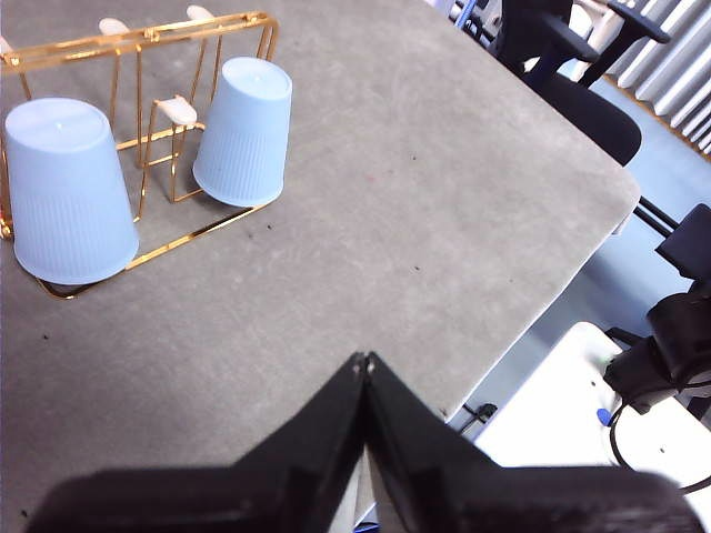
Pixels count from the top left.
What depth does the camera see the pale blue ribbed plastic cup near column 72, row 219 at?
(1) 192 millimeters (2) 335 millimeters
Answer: 2
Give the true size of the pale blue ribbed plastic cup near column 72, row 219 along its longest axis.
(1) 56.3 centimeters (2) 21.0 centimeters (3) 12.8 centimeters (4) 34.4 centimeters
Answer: 3
